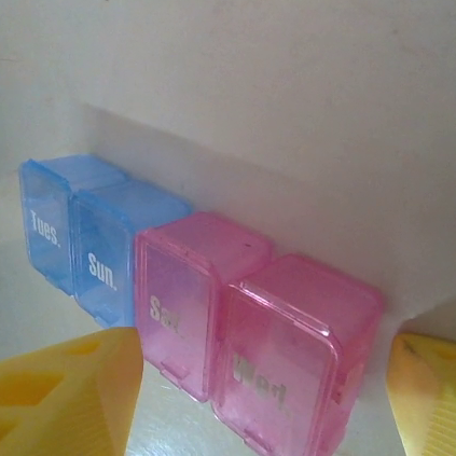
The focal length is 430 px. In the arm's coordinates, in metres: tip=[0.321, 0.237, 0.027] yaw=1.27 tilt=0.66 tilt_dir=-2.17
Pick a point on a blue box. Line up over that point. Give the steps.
Blue box: pixel (111, 213)
Going straight down, the gripper lands at: (268, 348)
Error right in the image ≈ -0.043 m
Error up in the image ≈ 0.025 m
Image right, in the arm's axes = (cos(yaw), sin(yaw)) = (cos(1.27), sin(1.27)) = (0.296, 0.955)
Image up, in the arm's axes = (-sin(yaw), cos(yaw)) = (-0.955, 0.296)
Move = error right × image right + error up × image up = -0.043 × (0.296, 0.955) + 0.025 × (-0.955, 0.296) = (-0.037, -0.034) m
New position = tip + move = (0.321, 0.237) + (-0.037, -0.034) = (0.284, 0.203) m
Distance to move = √((-0.037)² + (-0.034)²) = 0.050 m
Lined up before moving (within 0.02 m)? 0.050 ≥ 0.02, so no
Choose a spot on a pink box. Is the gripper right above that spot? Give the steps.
Pink box: pixel (299, 323)
Going straight down, the gripper lands at: (268, 348)
Error right in the image ≈ 0.013 m
Error up in the image ≈ 0.016 m
Image right, in the arm's axes = (cos(yaw), sin(yaw)) = (cos(1.27), sin(1.27)) = (0.296, 0.955)
Image up, in the arm's axes = (-sin(yaw), cos(yaw)) = (-0.955, 0.296)
Move = error right × image right + error up × image up = 0.013 × (0.296, 0.955) + 0.016 × (-0.955, 0.296) = (-0.011, 0.017) m
New position = tip + move = (0.321, 0.237) + (-0.011, 0.017) = (0.310, 0.254) m
Distance to move = √((-0.011)² + 0.017²) = 0.02025 m
Lined up (within 0.02 m)? 0.02025 ≥ 0.02, so no
